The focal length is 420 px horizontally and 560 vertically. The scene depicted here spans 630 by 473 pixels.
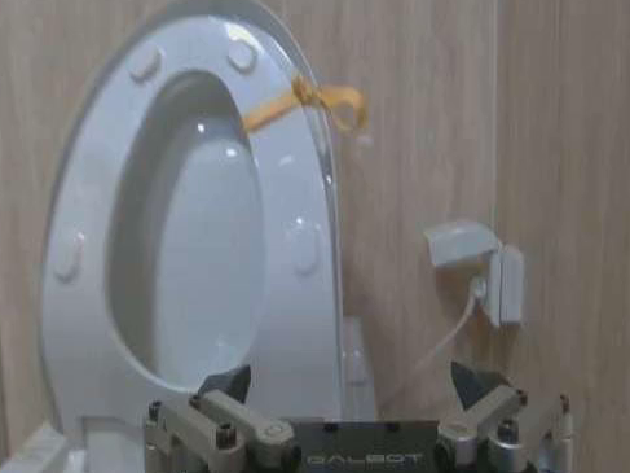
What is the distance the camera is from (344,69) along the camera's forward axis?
2.568 ft

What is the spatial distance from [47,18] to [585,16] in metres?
0.95

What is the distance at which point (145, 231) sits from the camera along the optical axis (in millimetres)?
526

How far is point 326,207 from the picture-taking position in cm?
45.4

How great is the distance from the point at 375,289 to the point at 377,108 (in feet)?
0.84

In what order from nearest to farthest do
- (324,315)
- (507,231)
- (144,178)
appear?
1. (324,315)
2. (144,178)
3. (507,231)

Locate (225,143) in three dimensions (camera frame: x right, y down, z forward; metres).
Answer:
(-0.113, -0.089, 0.542)

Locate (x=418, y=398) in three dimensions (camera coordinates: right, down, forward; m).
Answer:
(0.200, 0.234, 0.791)

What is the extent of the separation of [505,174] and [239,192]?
0.46 meters

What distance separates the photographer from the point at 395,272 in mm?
787

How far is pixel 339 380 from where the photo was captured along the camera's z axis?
1.457ft

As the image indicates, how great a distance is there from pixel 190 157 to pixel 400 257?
0.41 metres

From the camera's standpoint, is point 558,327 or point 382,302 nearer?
point 558,327

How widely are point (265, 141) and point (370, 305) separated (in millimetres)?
403

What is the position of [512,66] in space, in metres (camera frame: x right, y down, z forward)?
(0.328, -0.210, 0.678)

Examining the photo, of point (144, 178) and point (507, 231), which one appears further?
point (507, 231)

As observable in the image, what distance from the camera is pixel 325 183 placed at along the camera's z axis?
46.2cm

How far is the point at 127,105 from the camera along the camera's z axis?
51.1 cm

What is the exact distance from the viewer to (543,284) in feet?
1.89

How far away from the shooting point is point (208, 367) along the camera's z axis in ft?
1.79

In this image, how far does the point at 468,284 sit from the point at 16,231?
0.92 metres

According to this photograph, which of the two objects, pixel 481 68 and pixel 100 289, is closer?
pixel 100 289

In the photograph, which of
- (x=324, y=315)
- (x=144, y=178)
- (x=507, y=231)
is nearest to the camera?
(x=324, y=315)
